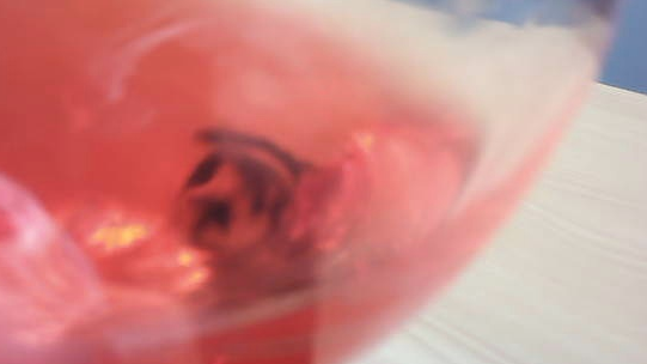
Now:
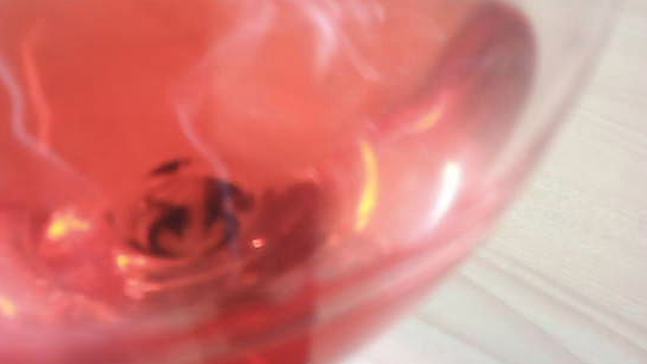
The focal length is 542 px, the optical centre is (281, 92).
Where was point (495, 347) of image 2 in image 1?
out of view
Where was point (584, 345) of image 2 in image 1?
out of view
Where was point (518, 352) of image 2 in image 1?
out of view
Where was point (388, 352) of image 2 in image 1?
out of view
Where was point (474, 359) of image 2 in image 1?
out of view
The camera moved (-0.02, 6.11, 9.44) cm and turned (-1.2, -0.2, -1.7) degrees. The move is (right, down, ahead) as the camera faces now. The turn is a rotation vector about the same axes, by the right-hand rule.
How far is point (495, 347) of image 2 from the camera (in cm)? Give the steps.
Match in image 1: out of view, so can't triangulate
Depth ≈ 17.2 cm
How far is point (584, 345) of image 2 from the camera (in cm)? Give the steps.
Match in image 1: out of view, so can't triangulate
Depth ≈ 17.2 cm
